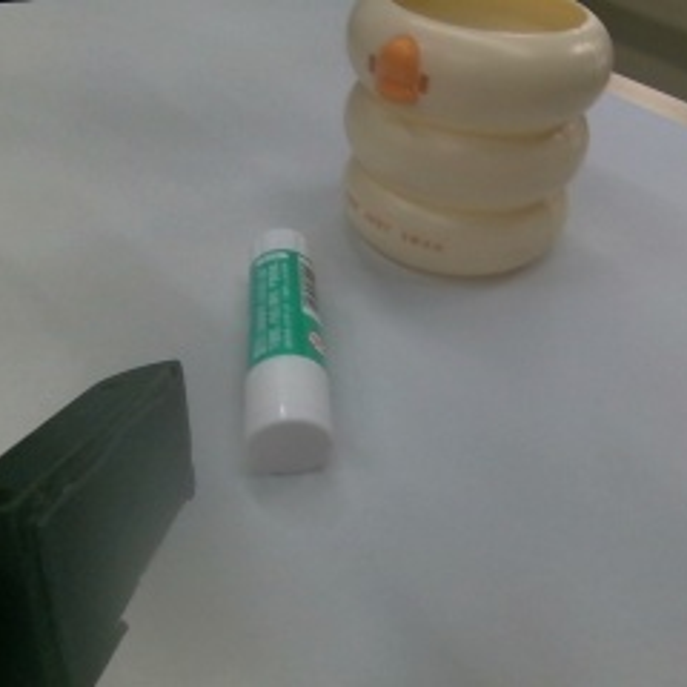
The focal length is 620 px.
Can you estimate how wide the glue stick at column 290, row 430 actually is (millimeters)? 23 millimeters
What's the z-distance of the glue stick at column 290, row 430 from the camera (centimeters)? 17.6 centimeters
